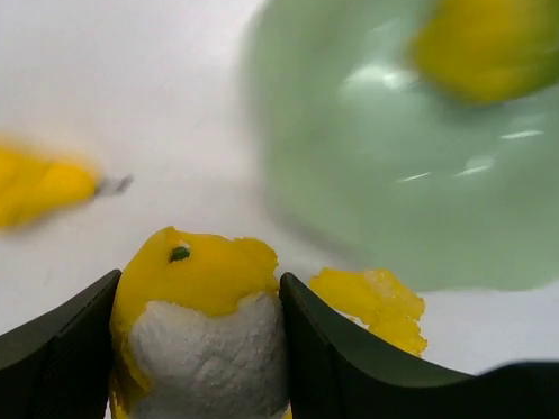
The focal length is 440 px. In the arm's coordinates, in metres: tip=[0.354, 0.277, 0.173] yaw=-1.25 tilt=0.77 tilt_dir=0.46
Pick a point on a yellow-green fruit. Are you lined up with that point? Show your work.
Yellow-green fruit: pixel (492, 45)
Going straight down, the gripper lands at: (202, 281)
Error right in the image: about 0.127 m
Error up in the image: about 0.101 m
Image right, in the arm's axes = (cos(yaw), sin(yaw)) = (cos(-1.25), sin(-1.25)) = (0.315, -0.949)
Image up, in the arm's axes = (-sin(yaw), cos(yaw)) = (0.949, 0.315)
Move = error right * image right + error up * image up = 0.127 * (0.315, -0.949) + 0.101 * (0.949, 0.315) = (0.136, -0.089) m
New position = tip + move = (0.354, 0.277) + (0.136, -0.089) = (0.490, 0.188) m
Length of the move = sqrt(0.136^2 + (-0.089)^2) = 0.163 m
Lined up (within 0.02 m)? 0.163 >= 0.02, so no
